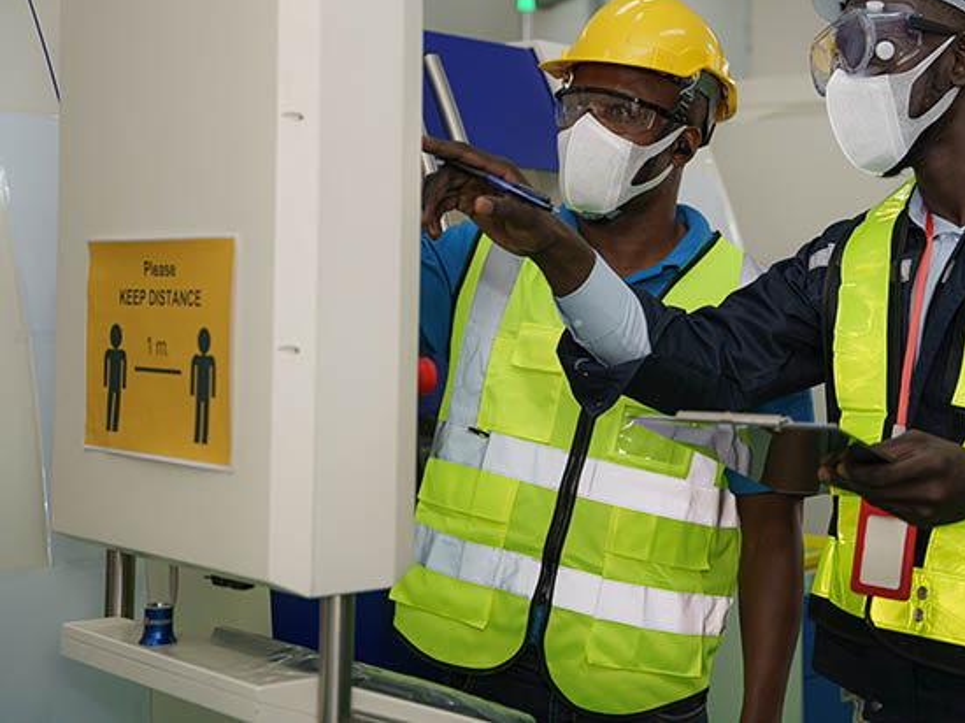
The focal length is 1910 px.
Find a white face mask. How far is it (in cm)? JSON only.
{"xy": [879, 114], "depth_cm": 229.2}
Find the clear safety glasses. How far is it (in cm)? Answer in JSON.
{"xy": [871, 41], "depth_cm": 227.7}
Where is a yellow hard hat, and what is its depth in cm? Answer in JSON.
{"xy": [651, 41], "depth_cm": 256.8}
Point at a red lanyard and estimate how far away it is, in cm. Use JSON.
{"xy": [888, 530], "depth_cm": 220.3}
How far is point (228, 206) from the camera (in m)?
1.84
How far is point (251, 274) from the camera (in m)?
1.81
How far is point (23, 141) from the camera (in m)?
2.53
